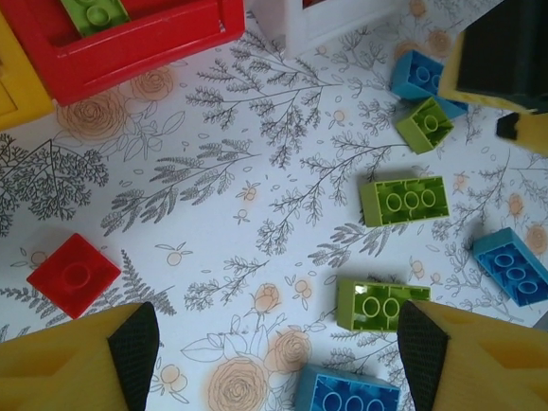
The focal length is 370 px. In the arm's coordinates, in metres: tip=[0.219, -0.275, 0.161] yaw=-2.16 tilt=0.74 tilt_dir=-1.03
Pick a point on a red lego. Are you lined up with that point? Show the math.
Red lego: pixel (77, 273)
Where the gripper would land, going straight down: (191, 286)
Error right in the picture: about -0.062 m
Error up in the picture: about 0.010 m
Picture right, in the arm's axes = (cos(yaw), sin(yaw)) = (cos(-2.16), sin(-2.16)) = (-0.556, -0.831)
Picture up, in the arm's axes = (-sin(yaw), cos(yaw)) = (0.831, -0.556)
Move = error right * picture right + error up * picture up = -0.062 * (-0.556, -0.831) + 0.010 * (0.831, -0.556) = (0.043, 0.046) m
Target = tip + move = (0.219, -0.275) + (0.043, 0.046) = (0.262, -0.229) m
Distance to move = sqrt(0.043^2 + 0.046^2) = 0.063 m
Lined up (within 0.02 m)? 0.063 >= 0.02, so no
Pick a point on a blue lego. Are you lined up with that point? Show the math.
Blue lego: pixel (500, 252)
Where the gripper would land, going straight down: (191, 286)
Error right in the picture: about 0.237 m
Error up in the picture: about 0.018 m
Picture right, in the arm's axes = (cos(yaw), sin(yaw)) = (cos(-2.16), sin(-2.16)) = (-0.556, -0.831)
Picture up, in the arm's axes = (-sin(yaw), cos(yaw)) = (0.831, -0.556)
Move = error right * picture right + error up * picture up = 0.237 * (-0.556, -0.831) + 0.018 * (0.831, -0.556) = (-0.117, -0.207) m
Target = tip + move = (0.219, -0.275) + (-0.117, -0.207) = (0.102, -0.482) m
Distance to move = sqrt((-0.117)^2 + (-0.207)^2) = 0.238 m
Lined up (within 0.02 m)? 0.238 >= 0.02, so no
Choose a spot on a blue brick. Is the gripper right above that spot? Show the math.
Blue brick: pixel (415, 77)
Where the gripper would land, going straight down: (191, 286)
Error right in the picture: about 0.168 m
Error up in the picture: about 0.156 m
Picture right, in the arm's axes = (cos(yaw), sin(yaw)) = (cos(-2.16), sin(-2.16)) = (-0.556, -0.831)
Picture up, in the arm's axes = (-sin(yaw), cos(yaw)) = (0.831, -0.556)
Move = error right * picture right + error up * picture up = 0.168 * (-0.556, -0.831) + 0.156 * (0.831, -0.556) = (0.036, -0.226) m
Target = tip + move = (0.219, -0.275) + (0.036, -0.226) = (0.255, -0.501) m
Distance to move = sqrt(0.036^2 + (-0.226)^2) = 0.229 m
Lined up (within 0.02 m)? 0.229 >= 0.02, so no
